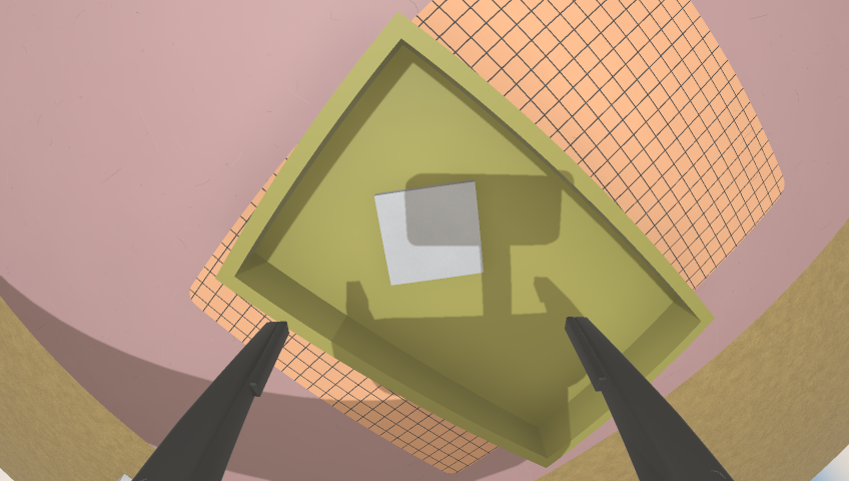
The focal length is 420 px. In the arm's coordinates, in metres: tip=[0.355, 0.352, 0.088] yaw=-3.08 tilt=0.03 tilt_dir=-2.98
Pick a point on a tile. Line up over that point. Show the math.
Tile: pixel (431, 231)
Spot straight below the gripper: (421, 233)
Offset right in the picture ≈ 0.005 m
Offset up in the picture ≈ 0.000 m
Picture right, in the arm's axes = (cos(yaw), sin(yaw)) = (cos(-3.08), sin(-3.08)) = (-0.998, -0.062)
Picture up, in the arm's axes = (-sin(yaw), cos(yaw)) = (0.062, -0.998)
Move = offset right × picture right + offset up × picture up = 0.005 × (-0.998, -0.062) + 0.000 × (0.062, -0.998) = (-0.005, 0.000) m
New position = tip + move = (0.355, 0.352) + (-0.005, 0.000) = (0.350, 0.352) m
Length of the move = √((-0.005)² + 0.000²) = 0.005 m
Already lined up (within 0.02 m)? 0.005 < 0.02, so yes
